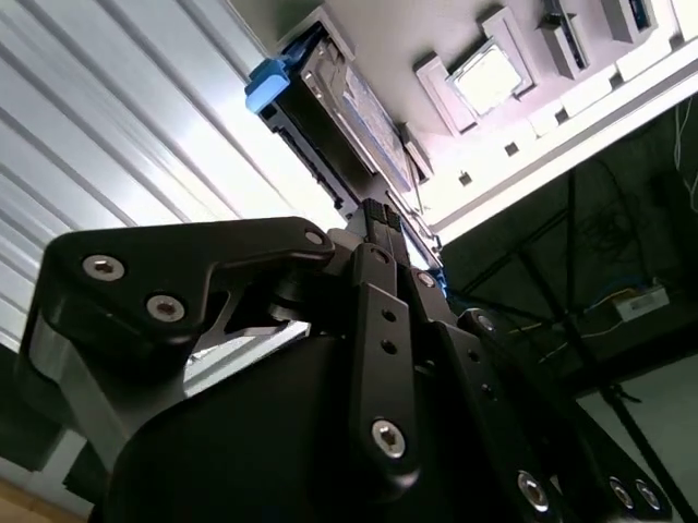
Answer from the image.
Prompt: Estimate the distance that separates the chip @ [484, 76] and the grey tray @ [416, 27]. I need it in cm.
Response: ~5.4 centimeters

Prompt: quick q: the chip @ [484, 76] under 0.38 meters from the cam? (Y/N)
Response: Y

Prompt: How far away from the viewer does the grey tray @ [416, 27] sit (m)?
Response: ~0.271 meters

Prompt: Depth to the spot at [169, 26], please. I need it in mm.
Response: ~278 millimeters

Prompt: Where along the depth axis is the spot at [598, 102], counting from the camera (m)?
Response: ~0.303 meters

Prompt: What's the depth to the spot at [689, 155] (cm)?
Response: ~114.4 centimeters

